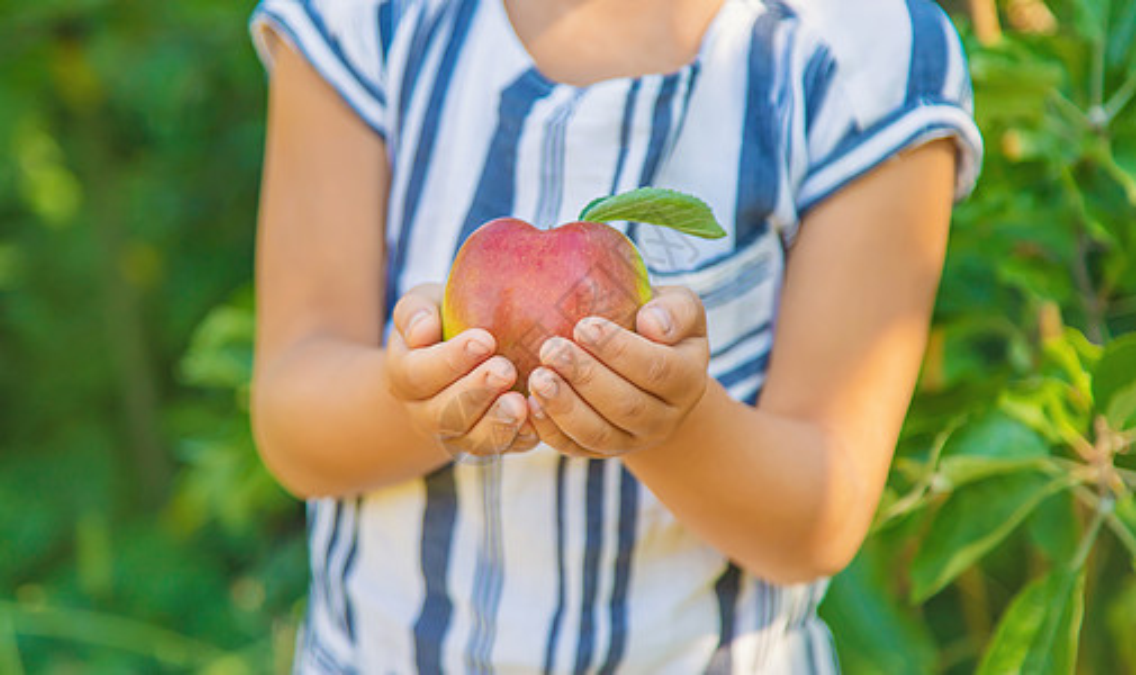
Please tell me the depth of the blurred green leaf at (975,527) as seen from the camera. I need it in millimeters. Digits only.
893
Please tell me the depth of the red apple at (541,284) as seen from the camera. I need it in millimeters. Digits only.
661
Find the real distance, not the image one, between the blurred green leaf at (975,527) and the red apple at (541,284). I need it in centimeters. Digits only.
31.9
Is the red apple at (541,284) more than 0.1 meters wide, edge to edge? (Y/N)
N.
